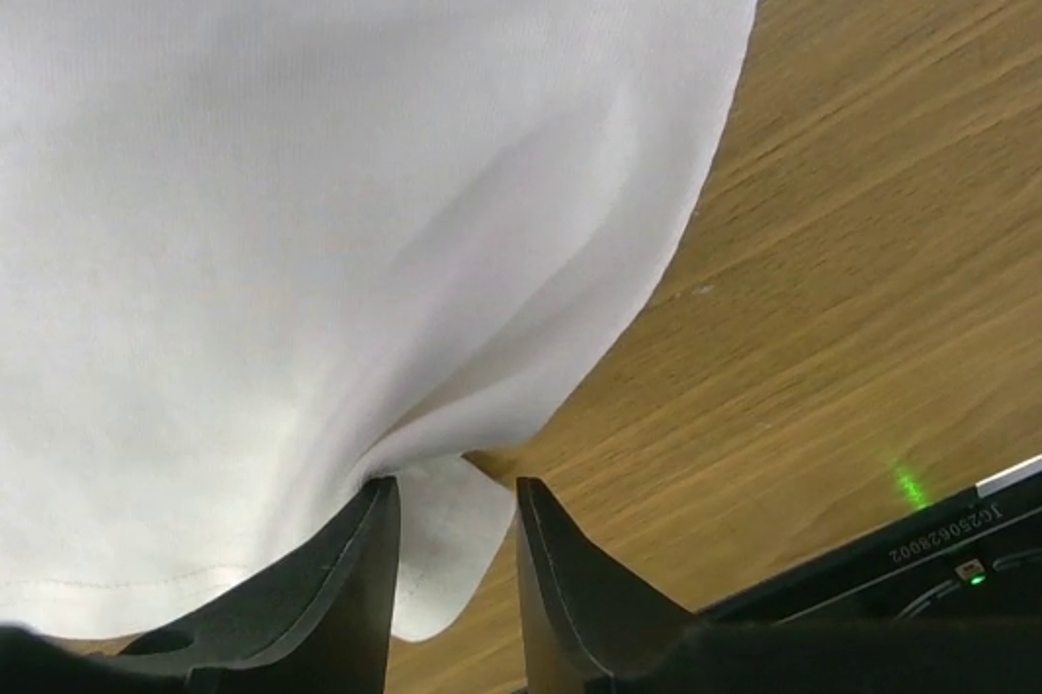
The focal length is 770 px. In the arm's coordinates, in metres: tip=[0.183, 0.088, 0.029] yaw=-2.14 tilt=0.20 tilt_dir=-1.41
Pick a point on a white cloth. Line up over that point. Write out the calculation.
White cloth: pixel (249, 217)
Where the gripper would land: (444, 435)
Gap right in the picture ≈ -0.030 m
Gap up in the picture ≈ 0.054 m
Picture right, in the arm's axes = (cos(yaw), sin(yaw)) = (cos(-2.14), sin(-2.14)) = (-0.539, -0.842)
Picture up, in the arm's axes = (-sin(yaw), cos(yaw)) = (0.842, -0.539)
Move = gap right * picture right + gap up * picture up = -0.030 * (-0.539, -0.842) + 0.054 * (0.842, -0.539) = (0.062, -0.004) m
Goal = tip + move = (0.183, 0.088) + (0.062, -0.004) = (0.245, 0.084) m
Distance to move = sqrt(0.062^2 + (-0.004)^2) = 0.062 m
Lined up already (within 0.02 m)? 0.062 >= 0.02, so no
